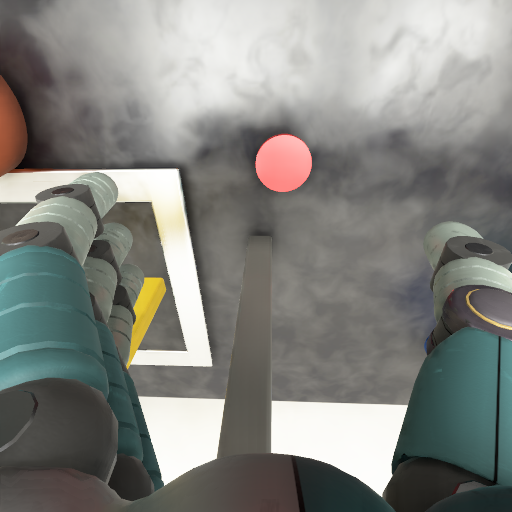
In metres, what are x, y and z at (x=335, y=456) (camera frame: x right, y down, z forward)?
(0.154, 0.389, 0.545)

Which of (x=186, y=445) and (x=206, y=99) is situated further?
(x=186, y=445)

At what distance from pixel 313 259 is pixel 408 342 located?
0.752 ft

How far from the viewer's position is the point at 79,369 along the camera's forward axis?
0.064 m

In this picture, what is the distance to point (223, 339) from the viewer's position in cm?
46.9

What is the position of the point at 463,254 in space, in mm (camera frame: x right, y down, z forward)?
(112, -1, 152)

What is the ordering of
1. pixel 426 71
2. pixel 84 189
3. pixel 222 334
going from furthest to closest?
pixel 222 334
pixel 426 71
pixel 84 189

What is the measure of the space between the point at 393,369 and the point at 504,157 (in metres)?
0.360

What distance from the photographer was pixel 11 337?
63 millimetres

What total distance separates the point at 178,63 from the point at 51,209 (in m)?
0.210

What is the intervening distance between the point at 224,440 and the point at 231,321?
0.948 feet

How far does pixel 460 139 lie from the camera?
0.940 ft

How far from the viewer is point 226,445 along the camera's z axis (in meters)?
0.155

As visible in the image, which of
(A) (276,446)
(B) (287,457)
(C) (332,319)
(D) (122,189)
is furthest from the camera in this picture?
(A) (276,446)

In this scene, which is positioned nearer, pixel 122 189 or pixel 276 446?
pixel 122 189

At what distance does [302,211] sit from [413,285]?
195mm

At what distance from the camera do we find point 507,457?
7.0 cm

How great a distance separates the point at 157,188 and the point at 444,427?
309 mm

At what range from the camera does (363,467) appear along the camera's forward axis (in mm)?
529

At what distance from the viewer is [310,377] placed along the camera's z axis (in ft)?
1.687

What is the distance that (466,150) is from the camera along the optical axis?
292 mm

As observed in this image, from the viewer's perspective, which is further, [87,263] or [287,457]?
[87,263]

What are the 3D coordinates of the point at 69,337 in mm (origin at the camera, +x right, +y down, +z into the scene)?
(-46, 20, 69)
